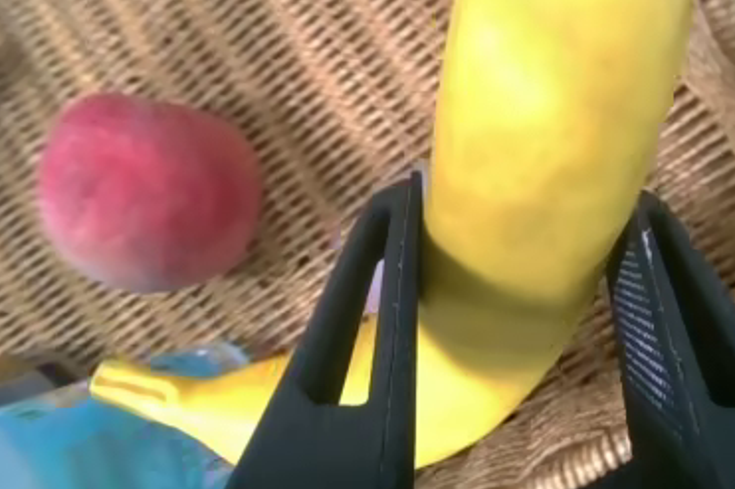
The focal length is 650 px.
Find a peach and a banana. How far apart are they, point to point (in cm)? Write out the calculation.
Peach: at (149, 185), depth ≈ 19.6 cm
Banana: at (557, 147), depth ≈ 9.7 cm
Offset across the image ≈ 11.0 cm
Depth offset = 19.6 − 9.7 = 9.9 cm
Distance = √(offset across the image² + depth offset²) = √(11.0² + 9.9²) = 14.8 cm
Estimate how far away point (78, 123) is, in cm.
19.6
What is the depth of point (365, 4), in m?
0.245
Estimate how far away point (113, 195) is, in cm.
19.3
